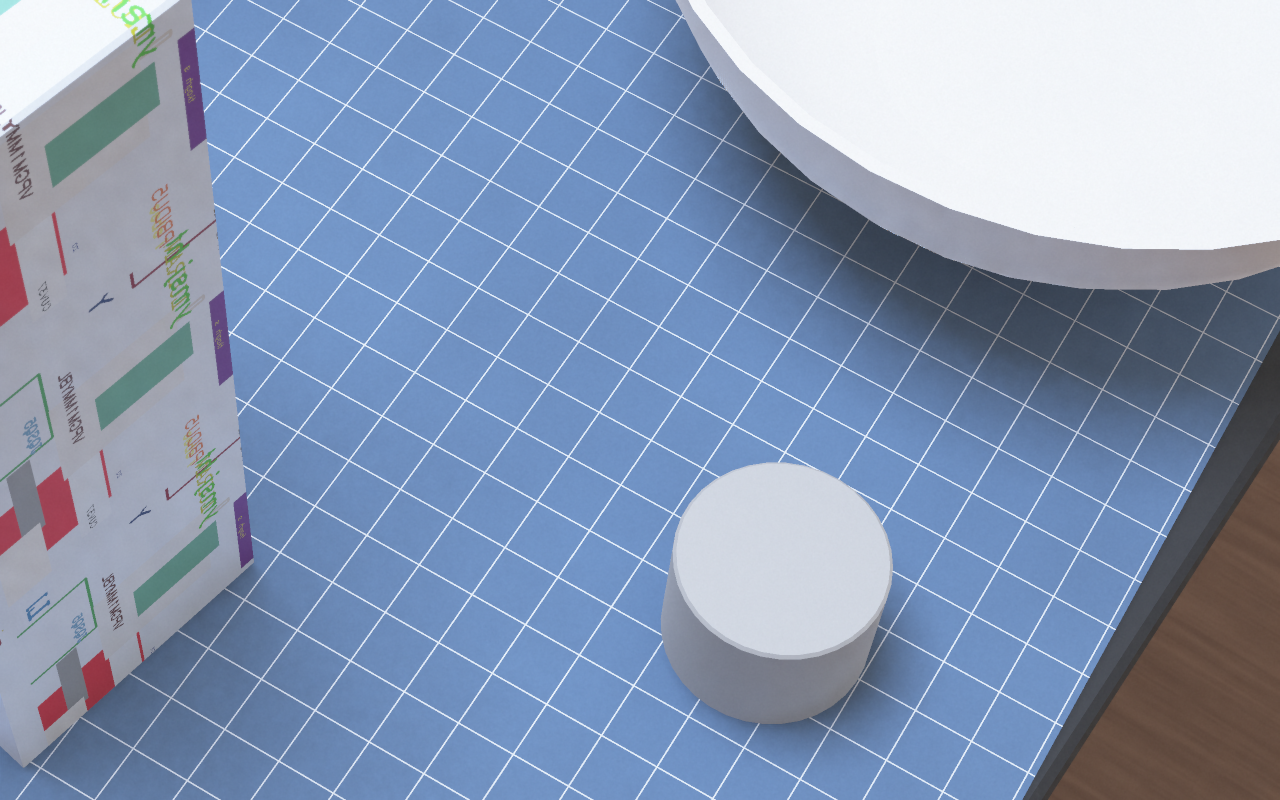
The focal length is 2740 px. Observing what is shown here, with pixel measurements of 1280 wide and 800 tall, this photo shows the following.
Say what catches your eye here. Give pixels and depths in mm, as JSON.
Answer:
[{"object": "cylinder", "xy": [774, 592], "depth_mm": 509}]

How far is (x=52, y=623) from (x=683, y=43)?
0.685 ft

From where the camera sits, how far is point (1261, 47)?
2.013ft

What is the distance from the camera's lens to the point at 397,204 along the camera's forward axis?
0.583 meters

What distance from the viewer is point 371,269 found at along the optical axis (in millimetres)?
575

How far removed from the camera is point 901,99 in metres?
0.602

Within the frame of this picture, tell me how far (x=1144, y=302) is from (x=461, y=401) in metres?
0.148

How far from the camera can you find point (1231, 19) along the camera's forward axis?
2.029ft

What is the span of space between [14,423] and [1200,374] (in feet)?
0.862

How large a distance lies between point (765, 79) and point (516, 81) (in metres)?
0.094

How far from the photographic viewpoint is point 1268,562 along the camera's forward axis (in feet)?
4.387

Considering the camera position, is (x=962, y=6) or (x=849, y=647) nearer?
(x=849, y=647)

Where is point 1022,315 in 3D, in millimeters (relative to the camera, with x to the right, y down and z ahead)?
(81, -18, 580)

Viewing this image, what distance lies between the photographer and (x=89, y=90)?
0.381 m

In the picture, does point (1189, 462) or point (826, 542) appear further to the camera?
point (1189, 462)

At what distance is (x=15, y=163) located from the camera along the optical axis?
37.8 centimetres

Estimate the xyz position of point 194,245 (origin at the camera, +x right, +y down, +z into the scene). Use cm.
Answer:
(-7.1, -2.5, 43.5)

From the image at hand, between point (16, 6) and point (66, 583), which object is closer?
point (16, 6)
